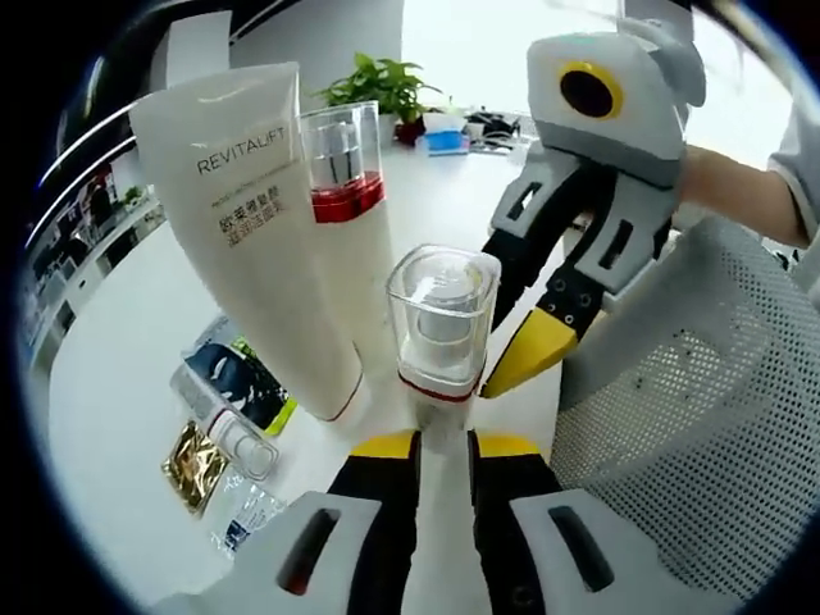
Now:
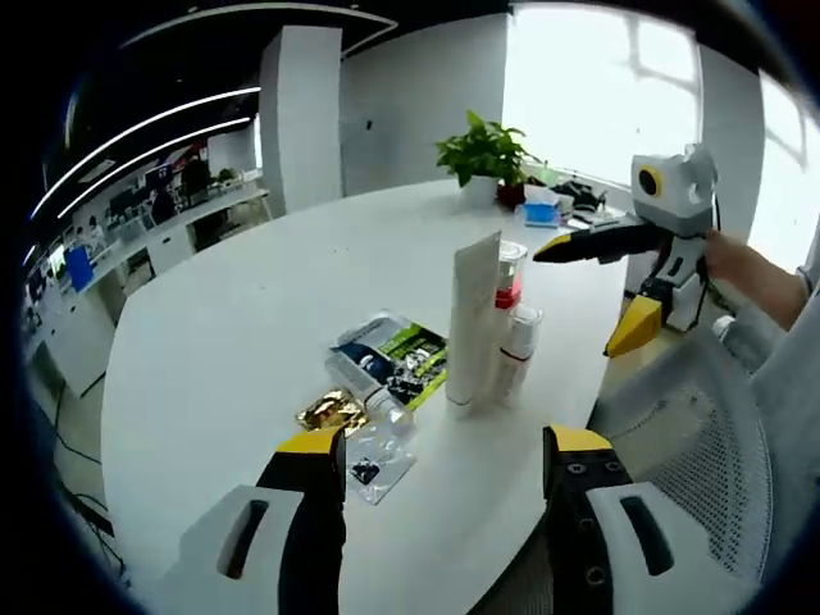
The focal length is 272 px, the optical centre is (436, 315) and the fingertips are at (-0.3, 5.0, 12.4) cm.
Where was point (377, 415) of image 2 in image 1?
[227, 453]
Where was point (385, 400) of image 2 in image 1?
[229, 429]
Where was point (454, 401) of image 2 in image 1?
[322, 418]
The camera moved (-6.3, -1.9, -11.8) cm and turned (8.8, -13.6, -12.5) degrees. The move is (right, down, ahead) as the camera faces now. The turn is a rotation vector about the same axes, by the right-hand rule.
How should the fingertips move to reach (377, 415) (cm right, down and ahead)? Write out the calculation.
Same point in image 1: (227, 453)
Lens distortion: too large to triangulate
Estimated depth ≈ 25.4 cm
Right of the camera ≈ -5.9 cm
Down from the camera ≈ 10.0 cm
Offset = (right, down, depth) − fingertips = (-5.9, 10.0, 25.4) − (-0.3, 5.0, 12.4) = (-5.6, 5.0, 13.0) cm
Would the fingertips close on that exact spot? no
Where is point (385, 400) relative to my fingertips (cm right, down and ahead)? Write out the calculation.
Same point in image 1: (229, 429)
Lens distortion: too large to triangulate
Estimated depth ≈ 25.9 cm
Right of the camera ≈ -5.1 cm
Down from the camera ≈ 8.5 cm
Offset = (right, down, depth) − fingertips = (-5.1, 8.5, 25.9) − (-0.3, 5.0, 12.4) = (-4.8, 3.5, 13.5) cm
Would the fingertips close on that exact spot? no
